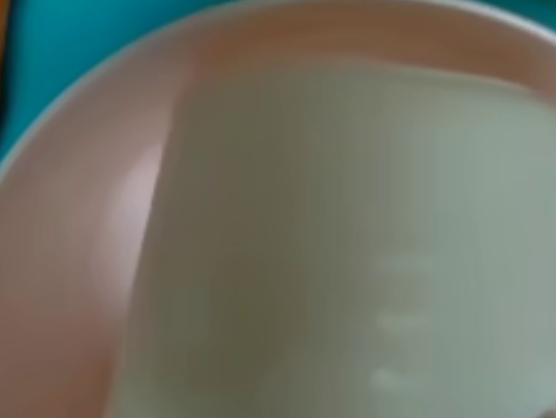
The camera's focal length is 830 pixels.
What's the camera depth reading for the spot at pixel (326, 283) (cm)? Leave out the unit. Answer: 9.3
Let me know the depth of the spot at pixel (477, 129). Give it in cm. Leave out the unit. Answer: 10.0
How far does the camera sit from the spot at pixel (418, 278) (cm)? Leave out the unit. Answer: 9.4
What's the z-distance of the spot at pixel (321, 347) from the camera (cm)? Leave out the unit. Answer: 9.1
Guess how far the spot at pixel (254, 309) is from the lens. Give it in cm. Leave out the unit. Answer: 9.4
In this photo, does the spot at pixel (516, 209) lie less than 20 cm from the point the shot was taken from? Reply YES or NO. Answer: YES
